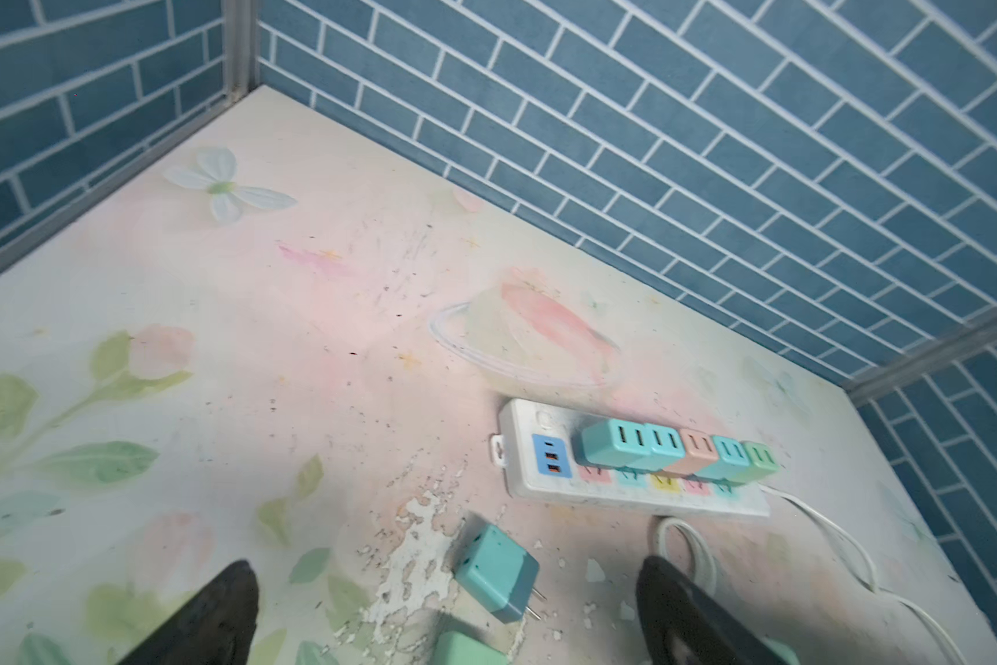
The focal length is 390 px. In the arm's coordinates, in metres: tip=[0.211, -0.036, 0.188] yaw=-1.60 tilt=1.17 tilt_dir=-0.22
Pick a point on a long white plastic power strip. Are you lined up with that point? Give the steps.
Long white plastic power strip: pixel (537, 425)
Going straight down, the gripper lands at: (309, 640)
Gap right in the image ≈ 0.166 m
Gap up in the image ≈ 0.148 m
Image right, in the arm's axes = (cos(yaw), sin(yaw)) = (cos(-1.60), sin(-1.60)) = (-0.029, -1.000)
Image up, in the arm's axes = (-sin(yaw), cos(yaw)) = (1.000, -0.029)
Move = gap right × image right + gap up × image up = 0.166 × (-0.029, -1.000) + 0.148 × (1.000, -0.029) = (0.143, -0.170) m
Target = tip + move = (0.211, -0.036) + (0.143, -0.170) = (0.354, -0.206) m
Length of the move = √(0.143² + (-0.170)²) = 0.222 m
Lined up (within 0.02 m)? 0.222 ≥ 0.02, so no
